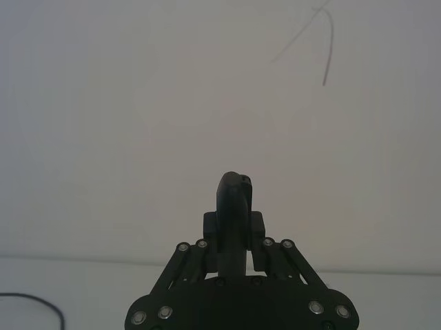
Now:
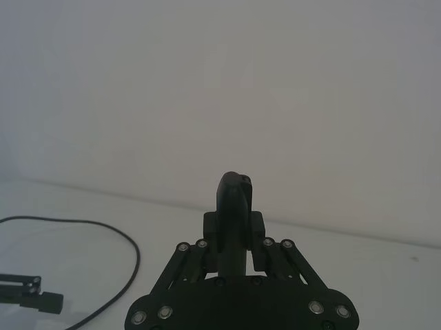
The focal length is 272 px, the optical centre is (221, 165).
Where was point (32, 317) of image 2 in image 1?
out of view
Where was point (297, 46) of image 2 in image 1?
[208, 101]
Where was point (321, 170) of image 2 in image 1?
hidden
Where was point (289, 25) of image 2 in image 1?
[200, 84]
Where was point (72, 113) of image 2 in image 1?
out of view
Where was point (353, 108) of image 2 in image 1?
[262, 152]
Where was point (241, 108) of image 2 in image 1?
[164, 157]
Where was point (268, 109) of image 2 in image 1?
[189, 156]
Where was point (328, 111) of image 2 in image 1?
[241, 155]
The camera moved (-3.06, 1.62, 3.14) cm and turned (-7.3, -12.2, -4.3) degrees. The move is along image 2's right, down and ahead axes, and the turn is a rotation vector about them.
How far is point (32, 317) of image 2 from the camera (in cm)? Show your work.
In image 1: out of view, so can't triangulate
Depth by eye ≈ 34.6 cm
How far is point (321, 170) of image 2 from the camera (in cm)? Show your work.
In image 1: hidden, so can't triangulate
Depth by eye ≈ 49.4 cm
